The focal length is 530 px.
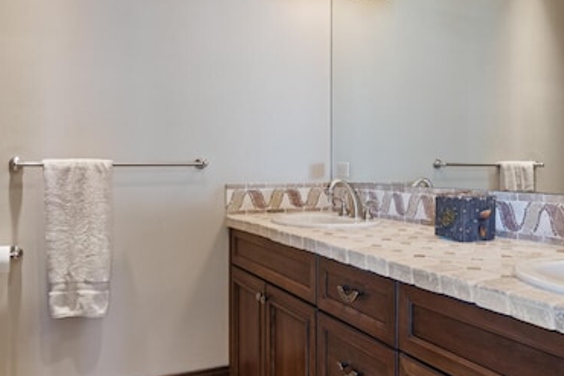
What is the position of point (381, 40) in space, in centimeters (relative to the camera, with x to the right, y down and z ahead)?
(45, -66, 230)

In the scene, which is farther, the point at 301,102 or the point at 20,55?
the point at 301,102

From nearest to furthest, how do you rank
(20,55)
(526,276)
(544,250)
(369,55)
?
1. (526,276)
2. (544,250)
3. (20,55)
4. (369,55)

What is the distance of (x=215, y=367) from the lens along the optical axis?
233 centimetres

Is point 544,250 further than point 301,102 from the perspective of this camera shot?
No

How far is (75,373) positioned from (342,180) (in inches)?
53.0

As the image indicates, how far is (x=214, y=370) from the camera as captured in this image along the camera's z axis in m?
2.32

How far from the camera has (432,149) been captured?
79.7 inches

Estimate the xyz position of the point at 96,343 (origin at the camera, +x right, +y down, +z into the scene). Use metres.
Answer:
(-0.73, 0.61, 2.14)

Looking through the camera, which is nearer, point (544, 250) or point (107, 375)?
point (544, 250)

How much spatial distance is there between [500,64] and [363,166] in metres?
0.83

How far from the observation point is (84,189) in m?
2.00

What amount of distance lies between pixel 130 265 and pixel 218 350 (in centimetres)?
54

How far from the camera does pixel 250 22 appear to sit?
2331 mm

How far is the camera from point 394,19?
88.2 inches

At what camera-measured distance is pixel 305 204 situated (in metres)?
2.45

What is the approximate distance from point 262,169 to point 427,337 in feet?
4.58

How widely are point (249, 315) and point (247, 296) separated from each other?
77mm

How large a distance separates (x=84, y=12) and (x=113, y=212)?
79 cm

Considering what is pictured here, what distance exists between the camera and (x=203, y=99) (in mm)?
2263

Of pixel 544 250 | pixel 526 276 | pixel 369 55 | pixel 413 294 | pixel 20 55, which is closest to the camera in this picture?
pixel 526 276

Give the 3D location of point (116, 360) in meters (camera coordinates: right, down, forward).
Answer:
(-0.66, 0.69, 2.17)

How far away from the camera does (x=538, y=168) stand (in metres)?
1.52
